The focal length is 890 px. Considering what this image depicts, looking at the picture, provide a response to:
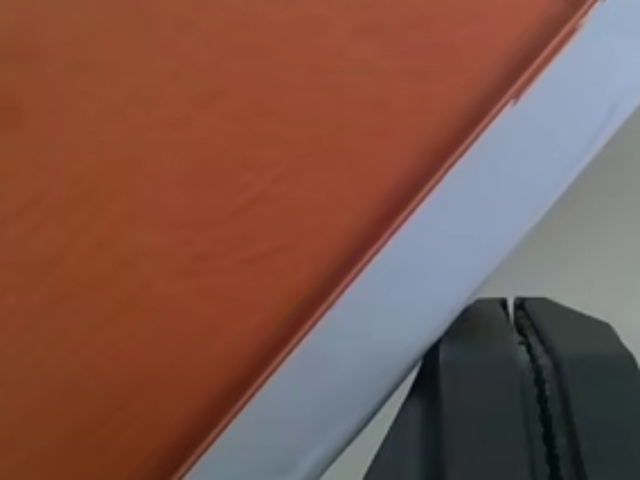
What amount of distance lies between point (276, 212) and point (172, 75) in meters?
0.02

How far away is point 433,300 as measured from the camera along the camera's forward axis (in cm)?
8.4

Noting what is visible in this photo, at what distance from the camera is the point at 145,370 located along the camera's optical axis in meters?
0.10

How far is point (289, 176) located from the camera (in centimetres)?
9.7

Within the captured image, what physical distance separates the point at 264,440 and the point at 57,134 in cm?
4.0

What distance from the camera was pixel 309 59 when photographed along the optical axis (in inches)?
3.89

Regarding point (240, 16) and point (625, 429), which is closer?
point (625, 429)

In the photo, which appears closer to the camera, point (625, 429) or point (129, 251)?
point (625, 429)

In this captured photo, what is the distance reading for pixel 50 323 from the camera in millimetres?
96

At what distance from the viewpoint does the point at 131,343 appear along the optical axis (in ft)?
0.31

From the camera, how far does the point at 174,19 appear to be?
0.10 meters

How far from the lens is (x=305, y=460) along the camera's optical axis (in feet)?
0.27

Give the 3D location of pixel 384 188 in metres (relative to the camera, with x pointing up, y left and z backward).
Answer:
(0.006, -0.007, -0.097)

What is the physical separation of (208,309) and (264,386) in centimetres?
1.7

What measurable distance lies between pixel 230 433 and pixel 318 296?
2.0cm

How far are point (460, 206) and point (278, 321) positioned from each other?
2.4cm

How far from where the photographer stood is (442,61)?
0.321 ft

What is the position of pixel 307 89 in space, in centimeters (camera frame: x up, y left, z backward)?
(1.6, 0.1, -9.8)

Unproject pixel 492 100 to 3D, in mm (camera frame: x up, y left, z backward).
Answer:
(15, -19, -96)

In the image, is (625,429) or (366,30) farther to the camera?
(366,30)
